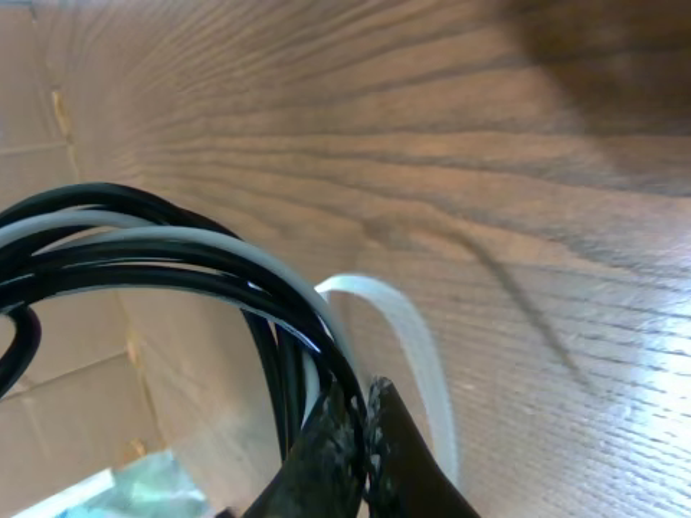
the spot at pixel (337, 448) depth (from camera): 6.7 cm.
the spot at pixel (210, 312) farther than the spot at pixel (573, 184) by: 29.9 cm.
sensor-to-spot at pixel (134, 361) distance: 88.3 cm.
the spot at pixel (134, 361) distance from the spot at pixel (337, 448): 92.2 cm.
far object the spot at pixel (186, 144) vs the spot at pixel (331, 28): The spot at pixel (186, 144).
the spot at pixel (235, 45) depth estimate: 24.8 cm.
